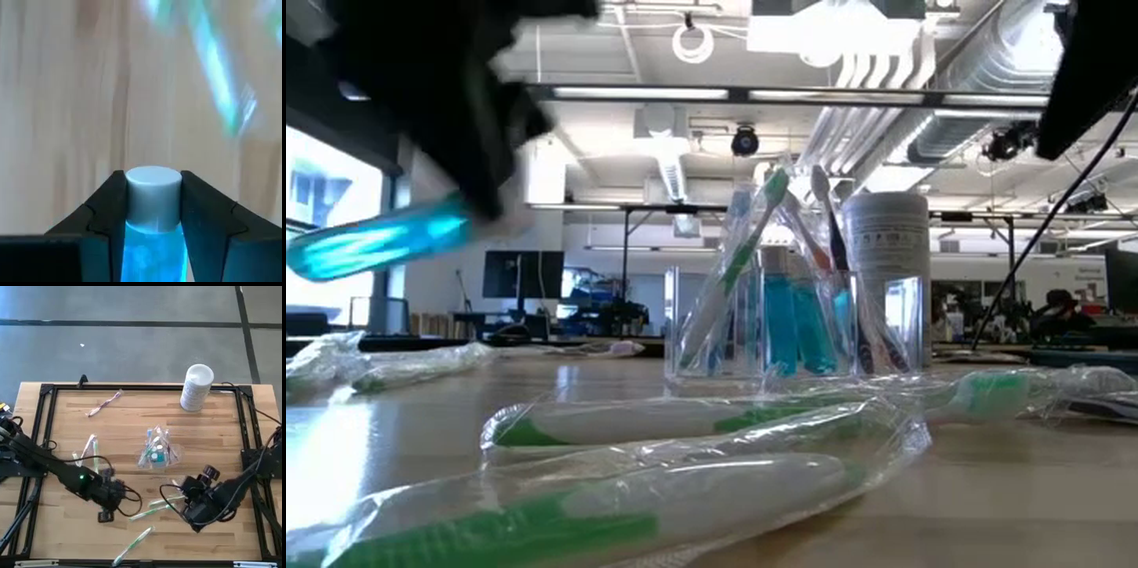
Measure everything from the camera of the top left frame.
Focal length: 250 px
### camera to the white cap at [154, 186] distance pls
0.09 metres

### how far is the white cap at [154, 186] off the gripper line vertically in the hand cam
up 0.01 metres

